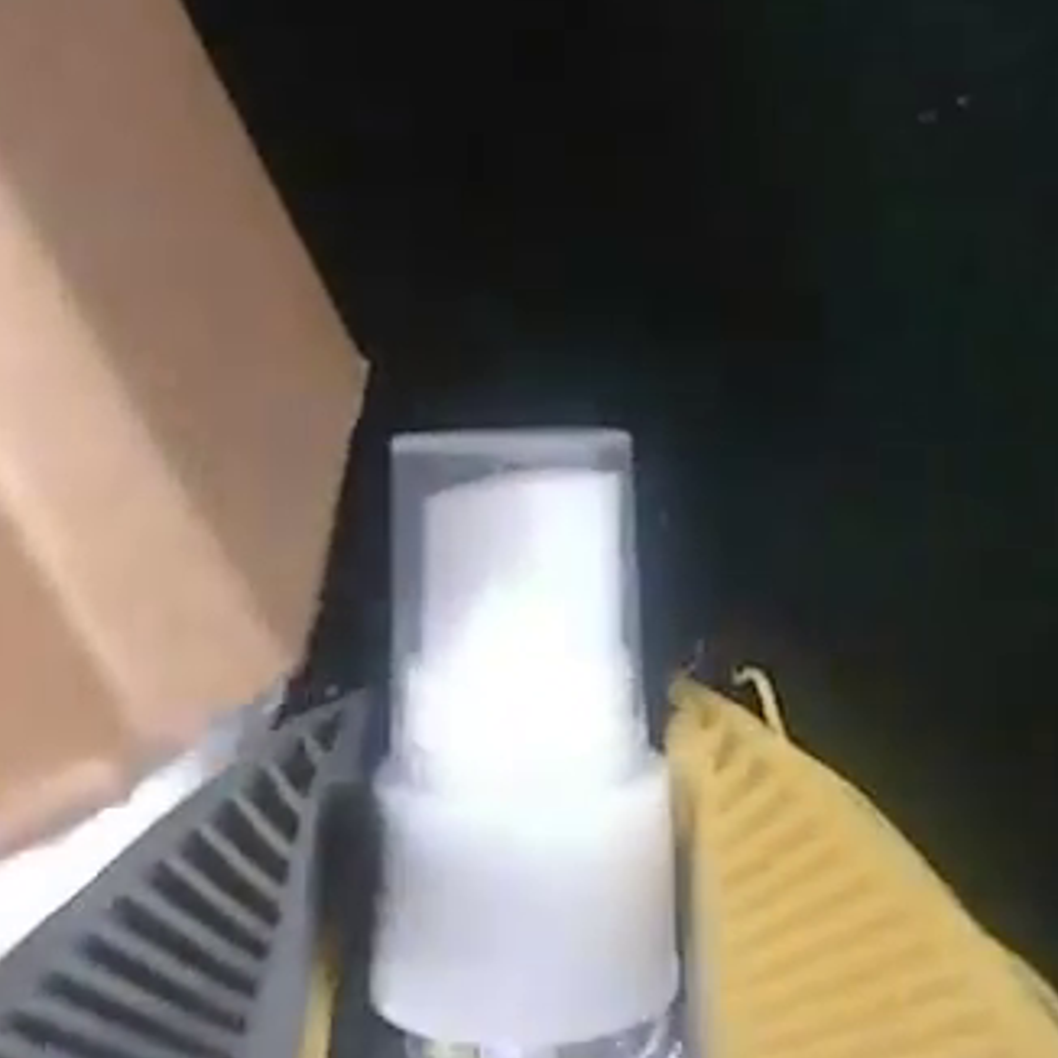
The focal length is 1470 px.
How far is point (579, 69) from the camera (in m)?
0.112
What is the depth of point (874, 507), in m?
0.123
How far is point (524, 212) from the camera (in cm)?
11.5
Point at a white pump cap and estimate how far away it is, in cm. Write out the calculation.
Location: (527, 913)
Endpoints: (394, 739), (644, 739)
Apparent span = 644 − 394 = 250 px
Actual span ≈ 2.0 cm
Distance = focal length × actual span / apparent span = 1470 × 2.0 / 250 = 11.8 cm
